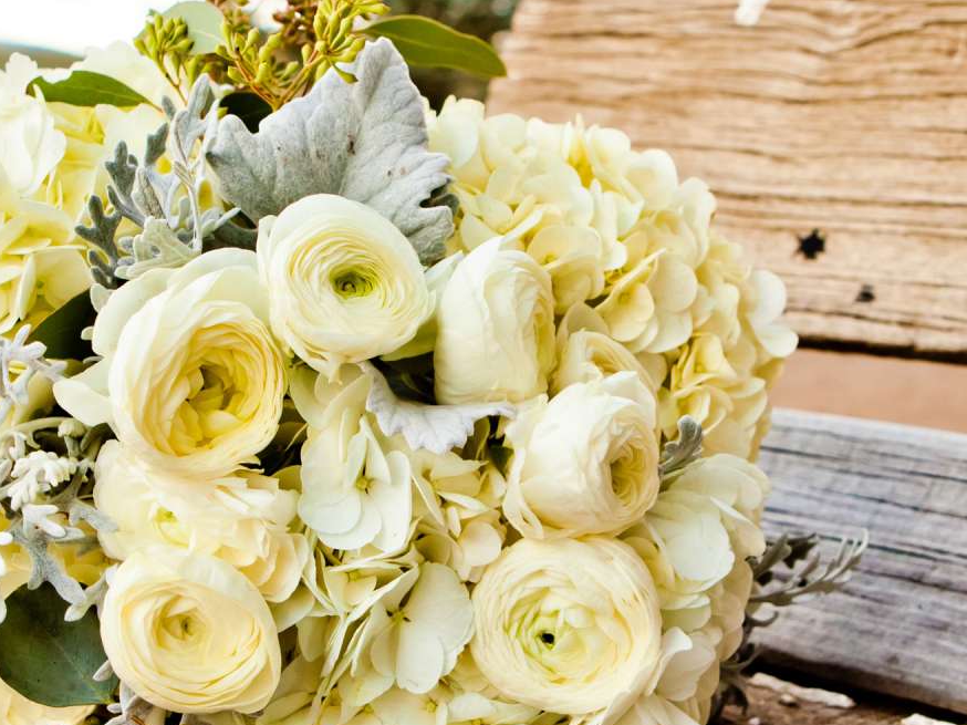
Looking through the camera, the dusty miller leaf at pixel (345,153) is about 19 inches away.
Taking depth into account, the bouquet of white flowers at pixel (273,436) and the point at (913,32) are 15 inches apart.
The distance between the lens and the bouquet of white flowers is 19 inches.
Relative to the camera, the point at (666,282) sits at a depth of 20 inches.
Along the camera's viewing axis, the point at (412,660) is 19 inches out.
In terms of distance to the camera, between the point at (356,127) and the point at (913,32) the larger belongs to the point at (913,32).
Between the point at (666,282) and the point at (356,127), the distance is 4 inches.
